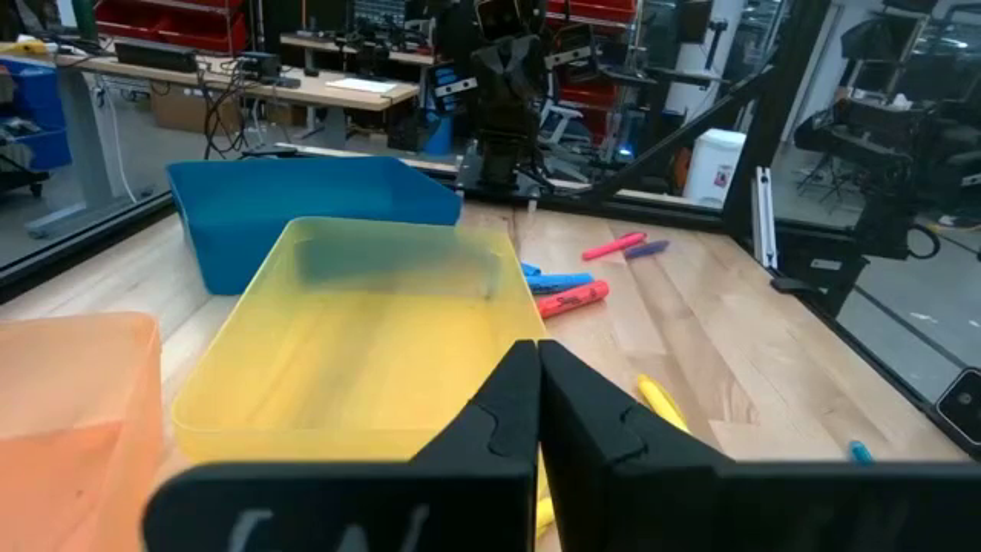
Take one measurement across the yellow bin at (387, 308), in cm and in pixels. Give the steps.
True size ~ 18.9 cm
Edge pixels: (214, 339), (541, 337)
Size in pixels = sqrt((541 - 214)**2 + (339 - 337)**2) = 327 px
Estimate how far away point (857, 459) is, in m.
0.336
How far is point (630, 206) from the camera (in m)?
0.761
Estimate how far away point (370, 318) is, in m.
0.417
